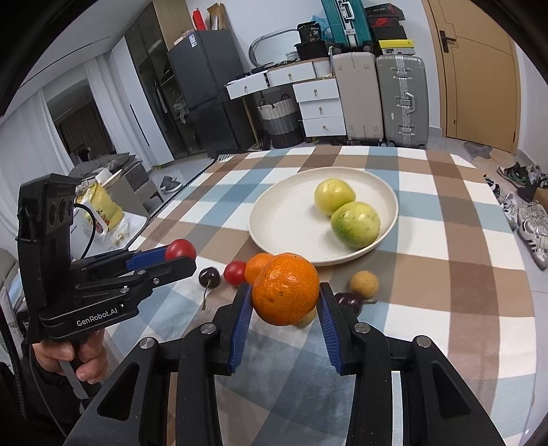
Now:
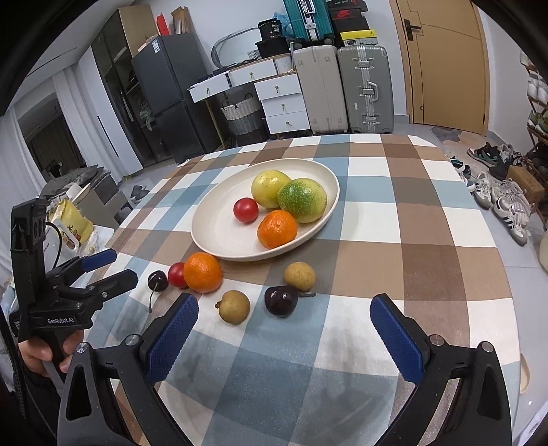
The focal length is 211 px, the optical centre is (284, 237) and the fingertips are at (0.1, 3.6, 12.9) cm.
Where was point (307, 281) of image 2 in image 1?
[373, 289]
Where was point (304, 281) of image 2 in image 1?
[370, 289]
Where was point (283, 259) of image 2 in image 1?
[345, 267]
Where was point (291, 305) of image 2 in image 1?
[357, 311]
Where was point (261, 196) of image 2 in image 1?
[325, 203]
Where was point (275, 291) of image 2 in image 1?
[343, 298]
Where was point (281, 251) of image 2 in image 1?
[346, 259]
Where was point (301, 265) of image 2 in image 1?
[367, 274]
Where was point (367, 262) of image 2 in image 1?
[421, 276]
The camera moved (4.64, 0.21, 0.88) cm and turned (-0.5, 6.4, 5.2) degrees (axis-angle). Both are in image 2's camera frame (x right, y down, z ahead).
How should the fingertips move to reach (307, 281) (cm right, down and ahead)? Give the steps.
Same point in image 1: (373, 289)
Lens distortion: too large to triangulate
Depth: about 18.1 cm
Right of the camera = (x - centre x) * depth / focal length = (307 - 284) * 18.1 / 211 = 2.0 cm
Down from the camera = (y - centre y) * depth / focal length = (281 - 237) * 18.1 / 211 = 3.8 cm
From the fingertips = (right, down, depth) - fingertips = (2.0, 3.8, 18.1) - (0.1, 3.6, 12.9) = (1.9, 0.2, 5.2) cm
Between the fingers? no
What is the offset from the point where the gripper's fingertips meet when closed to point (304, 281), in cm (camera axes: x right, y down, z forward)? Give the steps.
Same point in image 1: (370, 289)
Lens distortion: too large to triangulate
Depth: about 18.0 cm
Right of the camera = (x - centre x) * depth / focal length = (304 - 284) * 18.0 / 211 = 1.7 cm
Down from the camera = (y - centre y) * depth / focal length = (281 - 237) * 18.0 / 211 = 3.8 cm
From the fingertips = (right, down, depth) - fingertips = (1.7, 3.8, 18.0) - (0.1, 3.6, 12.9) = (1.6, 0.2, 5.1) cm
Between the fingers? no
